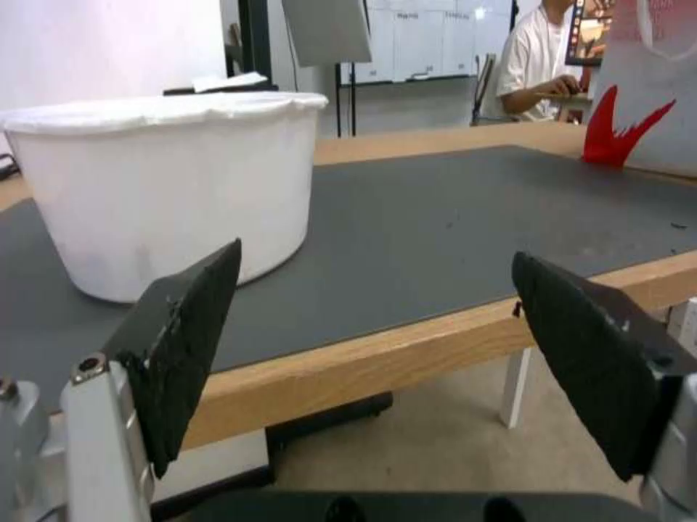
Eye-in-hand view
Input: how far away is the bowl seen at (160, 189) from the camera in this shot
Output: Approx. 22.5 cm.
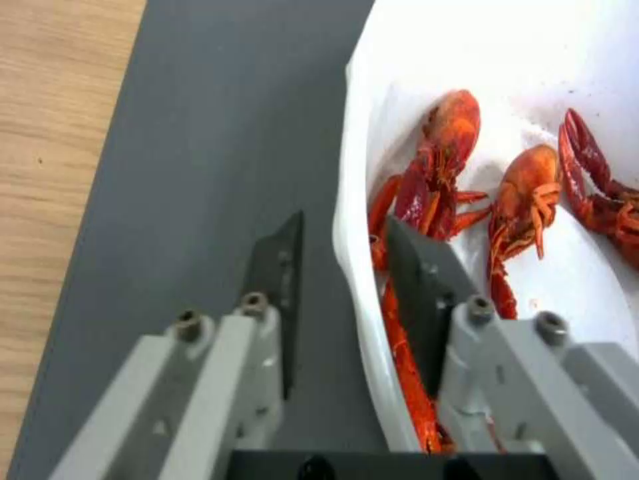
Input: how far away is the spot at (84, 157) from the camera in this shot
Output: Approx. 19.2 cm.
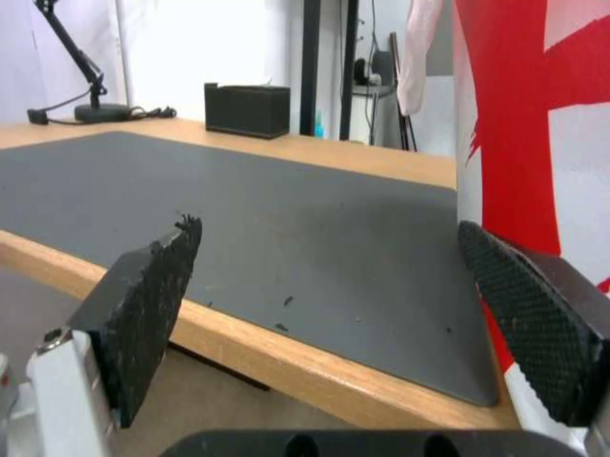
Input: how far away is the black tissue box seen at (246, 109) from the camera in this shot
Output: Approx. 80.1 cm.
